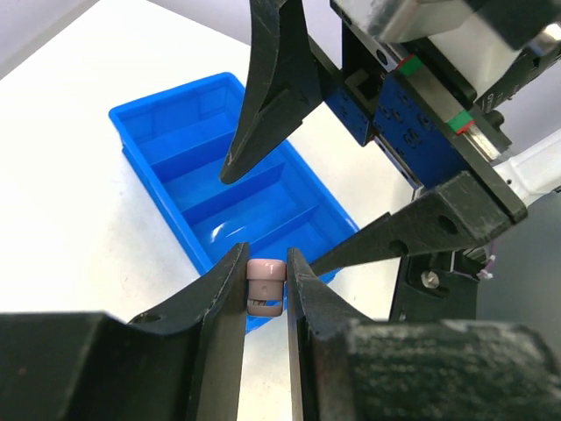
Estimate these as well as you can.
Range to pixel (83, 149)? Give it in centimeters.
The range from the camera to pixel (83, 149) is 51.9 centimeters.

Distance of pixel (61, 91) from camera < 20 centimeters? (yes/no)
no

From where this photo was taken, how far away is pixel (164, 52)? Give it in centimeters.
Along the camera's viewing axis, pixel (164, 52) is 64.6 centimeters out.

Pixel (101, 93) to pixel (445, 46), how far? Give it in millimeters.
The straight-line distance between pixel (101, 93) and pixel (445, 46) is 604 millimeters.

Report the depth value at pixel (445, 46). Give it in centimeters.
In camera coordinates, pixel (445, 46) has a depth of 10.2 centimeters.

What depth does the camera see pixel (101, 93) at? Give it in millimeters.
From the viewpoint of this photo, pixel (101, 93) is 572 millimeters away.

